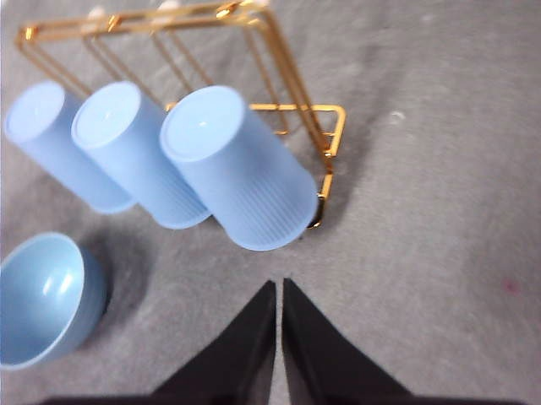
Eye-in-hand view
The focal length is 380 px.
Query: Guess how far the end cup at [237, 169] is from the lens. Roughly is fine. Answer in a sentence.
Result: Relative to the camera, the end cup at [237, 169] sits at a depth of 223 mm.
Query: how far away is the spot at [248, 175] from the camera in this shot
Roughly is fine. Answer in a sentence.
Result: The spot at [248, 175] is at a depth of 230 mm.
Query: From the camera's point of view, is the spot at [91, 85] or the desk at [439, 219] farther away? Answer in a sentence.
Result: Of the desk at [439, 219] and the spot at [91, 85], the one farther from the camera is the spot at [91, 85].
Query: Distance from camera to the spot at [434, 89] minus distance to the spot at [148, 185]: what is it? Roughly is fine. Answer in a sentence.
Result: How much farther the spot at [434, 89] is than the spot at [148, 185] from the camera: 63 mm.
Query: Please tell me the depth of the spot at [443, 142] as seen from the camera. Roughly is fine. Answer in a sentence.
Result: The estimated depth of the spot at [443, 142] from the camera is 322 mm.
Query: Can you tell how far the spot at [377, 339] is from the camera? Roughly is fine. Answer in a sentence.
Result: Along the camera's viewing axis, the spot at [377, 339] is 278 mm out.
